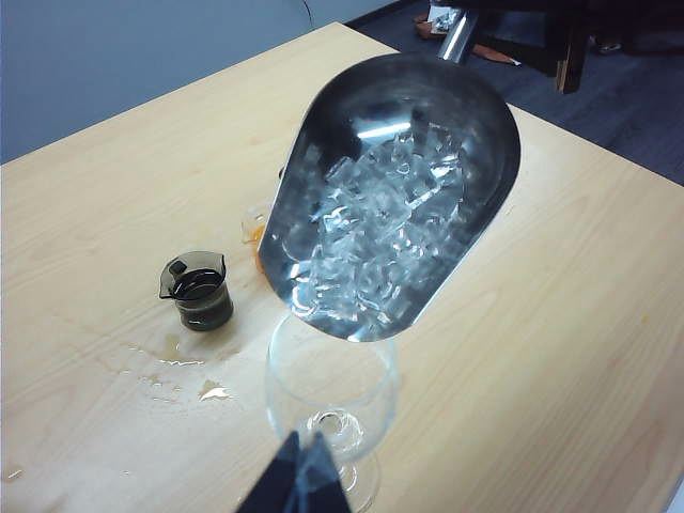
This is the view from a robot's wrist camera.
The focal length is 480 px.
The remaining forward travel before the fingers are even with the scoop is 20.1cm.
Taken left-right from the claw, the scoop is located 3.6cm right.
